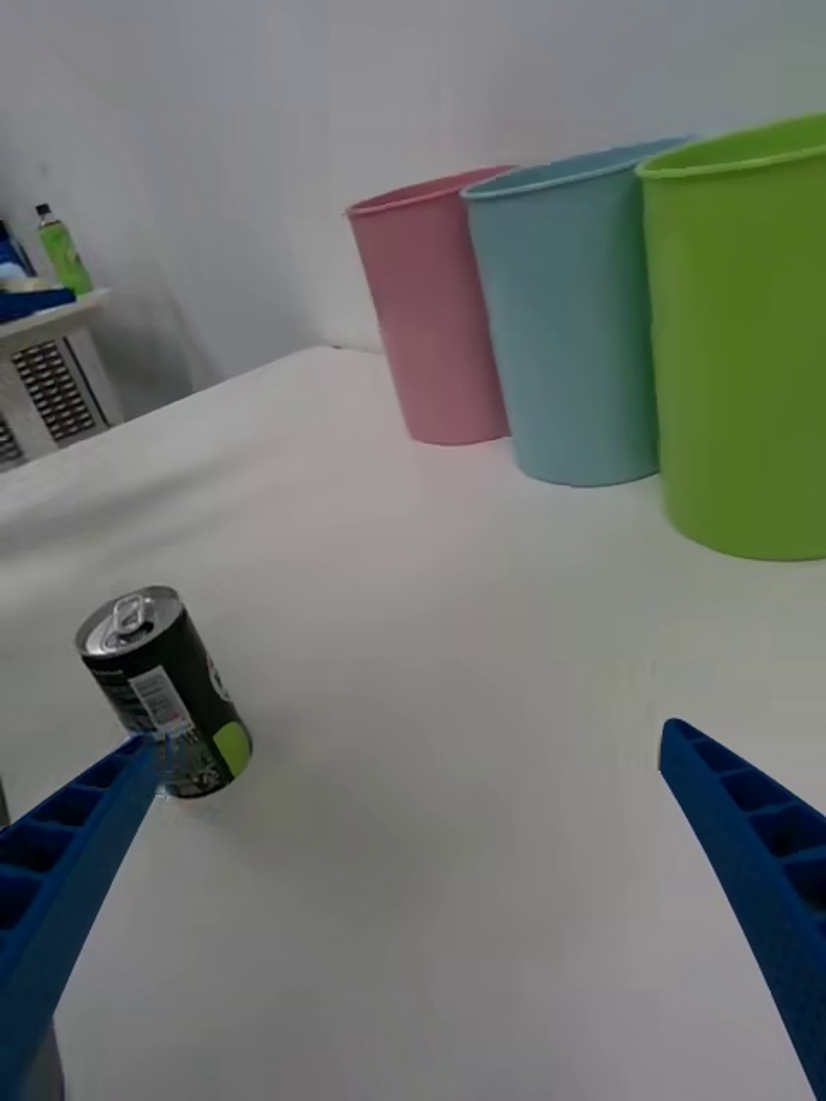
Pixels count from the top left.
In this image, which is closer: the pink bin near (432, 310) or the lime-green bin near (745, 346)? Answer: lime-green bin
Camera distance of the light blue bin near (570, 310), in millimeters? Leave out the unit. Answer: 467
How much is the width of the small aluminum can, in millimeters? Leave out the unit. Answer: 50
